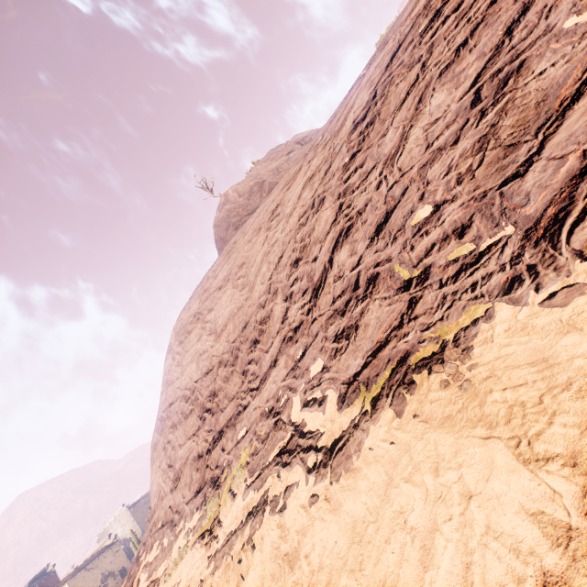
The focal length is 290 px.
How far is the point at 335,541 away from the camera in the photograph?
2.49 meters

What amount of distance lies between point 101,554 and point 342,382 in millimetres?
67554

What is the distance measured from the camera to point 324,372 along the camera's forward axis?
4.92 meters

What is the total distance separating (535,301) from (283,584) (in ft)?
10.9

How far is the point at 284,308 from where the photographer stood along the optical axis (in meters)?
8.20

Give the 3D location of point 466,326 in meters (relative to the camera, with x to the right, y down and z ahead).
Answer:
(1.57, 0.30, 2.66)

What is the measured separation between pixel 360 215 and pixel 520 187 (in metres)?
3.25

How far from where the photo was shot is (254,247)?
40.9 ft

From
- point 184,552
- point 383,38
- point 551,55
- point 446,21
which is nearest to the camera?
point 551,55

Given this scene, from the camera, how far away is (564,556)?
1170 mm

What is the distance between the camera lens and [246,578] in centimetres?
348

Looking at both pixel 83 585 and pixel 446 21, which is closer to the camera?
pixel 446 21

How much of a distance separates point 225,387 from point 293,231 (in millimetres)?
5880

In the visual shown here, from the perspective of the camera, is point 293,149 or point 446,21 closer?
point 446,21

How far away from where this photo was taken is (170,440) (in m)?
12.0

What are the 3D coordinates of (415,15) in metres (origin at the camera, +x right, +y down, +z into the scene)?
(2.92, -6.70, 7.06)

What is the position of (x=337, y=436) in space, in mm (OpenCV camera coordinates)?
(530, 1734, 3568)

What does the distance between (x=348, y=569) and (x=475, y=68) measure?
6.13 meters

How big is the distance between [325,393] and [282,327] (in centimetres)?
359

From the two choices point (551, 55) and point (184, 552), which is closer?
point (551, 55)

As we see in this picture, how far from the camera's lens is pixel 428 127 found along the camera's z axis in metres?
4.83

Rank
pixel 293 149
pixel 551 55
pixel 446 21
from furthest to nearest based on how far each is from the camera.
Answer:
pixel 293 149
pixel 446 21
pixel 551 55

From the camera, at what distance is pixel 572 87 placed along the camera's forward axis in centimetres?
269
